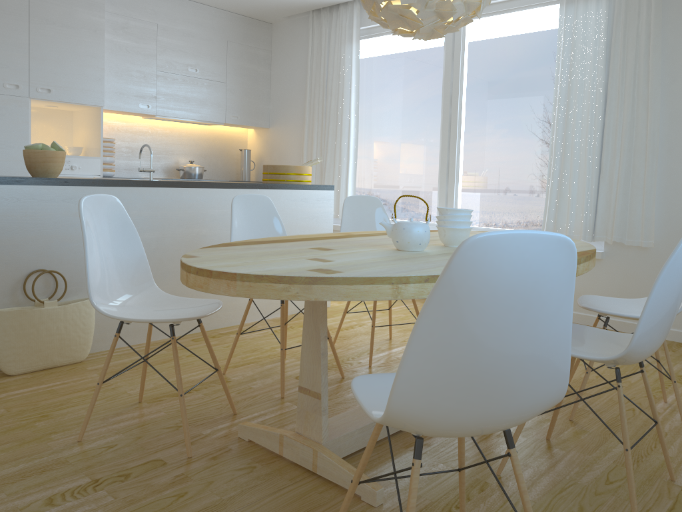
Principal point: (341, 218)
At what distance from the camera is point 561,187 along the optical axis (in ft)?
14.0

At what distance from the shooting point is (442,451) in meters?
2.17

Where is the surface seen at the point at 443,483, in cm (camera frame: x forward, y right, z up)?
(194, 34, -87)

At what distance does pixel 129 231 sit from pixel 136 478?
975 mm

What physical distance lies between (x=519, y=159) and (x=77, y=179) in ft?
10.7

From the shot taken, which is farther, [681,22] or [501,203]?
[501,203]

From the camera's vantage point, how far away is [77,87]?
484 centimetres

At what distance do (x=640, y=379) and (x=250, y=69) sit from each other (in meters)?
4.82

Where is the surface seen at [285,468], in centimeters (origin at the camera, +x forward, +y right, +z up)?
(201, -19, -85)

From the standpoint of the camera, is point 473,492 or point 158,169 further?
point 158,169

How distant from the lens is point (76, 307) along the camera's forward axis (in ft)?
9.88

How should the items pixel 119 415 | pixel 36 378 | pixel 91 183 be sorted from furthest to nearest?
pixel 91 183 > pixel 36 378 > pixel 119 415

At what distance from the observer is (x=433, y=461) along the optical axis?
2097 mm

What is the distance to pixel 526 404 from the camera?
4.10ft

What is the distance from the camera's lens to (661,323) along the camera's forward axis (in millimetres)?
1762

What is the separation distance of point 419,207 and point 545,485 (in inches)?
140

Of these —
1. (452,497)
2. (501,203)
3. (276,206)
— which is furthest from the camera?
(501,203)

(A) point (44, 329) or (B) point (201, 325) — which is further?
(A) point (44, 329)

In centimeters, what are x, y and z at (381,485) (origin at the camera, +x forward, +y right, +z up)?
(191, 13, -87)

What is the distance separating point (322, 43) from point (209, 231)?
2936 mm

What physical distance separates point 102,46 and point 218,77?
133 centimetres

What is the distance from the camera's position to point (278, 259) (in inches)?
73.7

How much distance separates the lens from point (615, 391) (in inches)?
114
